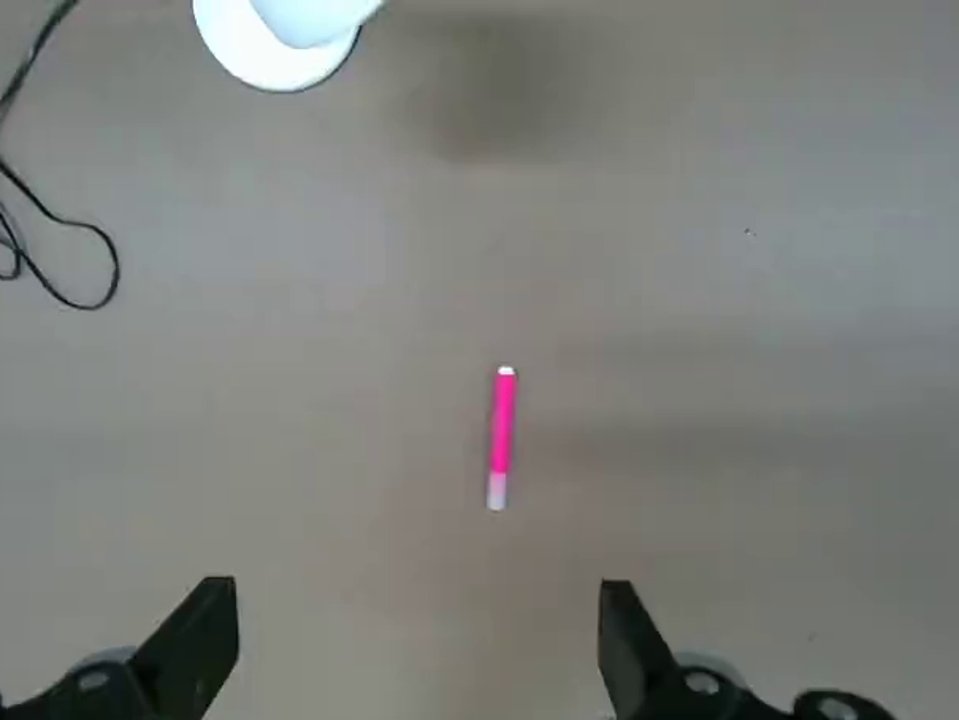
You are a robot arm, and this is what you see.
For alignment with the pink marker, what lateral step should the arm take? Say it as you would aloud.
Five centimetres to the right

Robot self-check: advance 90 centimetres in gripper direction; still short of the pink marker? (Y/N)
N

